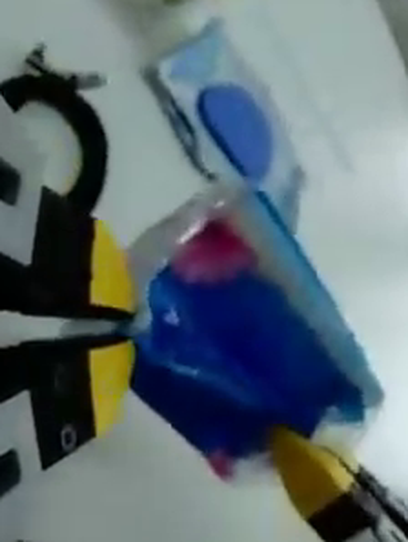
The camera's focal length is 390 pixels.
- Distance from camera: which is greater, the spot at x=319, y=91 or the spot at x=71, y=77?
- the spot at x=319, y=91
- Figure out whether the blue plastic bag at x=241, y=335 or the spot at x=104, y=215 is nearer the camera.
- the blue plastic bag at x=241, y=335
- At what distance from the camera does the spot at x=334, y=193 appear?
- 0.507 m
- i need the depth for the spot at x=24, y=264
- 0.072 m
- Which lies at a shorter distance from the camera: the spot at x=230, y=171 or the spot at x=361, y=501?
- the spot at x=361, y=501
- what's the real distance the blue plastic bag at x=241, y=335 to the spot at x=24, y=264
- 0.100 m
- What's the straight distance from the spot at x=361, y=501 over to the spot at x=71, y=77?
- 0.301 m
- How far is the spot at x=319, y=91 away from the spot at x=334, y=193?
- 0.155 m
